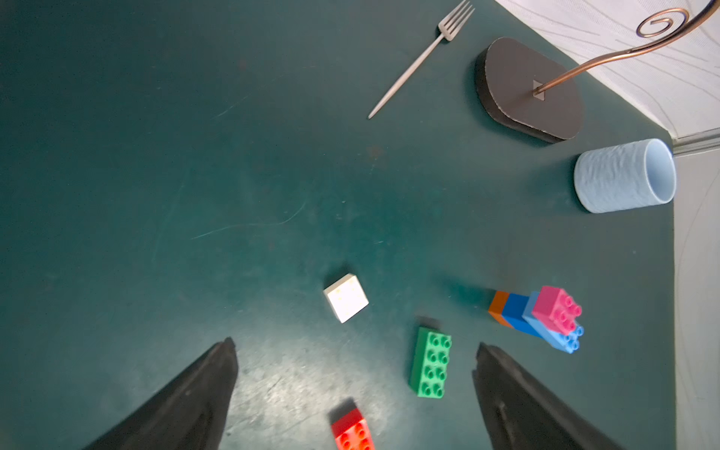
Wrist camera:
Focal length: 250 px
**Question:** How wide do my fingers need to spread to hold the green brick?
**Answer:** 3.6 centimetres

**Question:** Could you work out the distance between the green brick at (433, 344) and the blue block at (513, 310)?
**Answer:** 11.0 centimetres

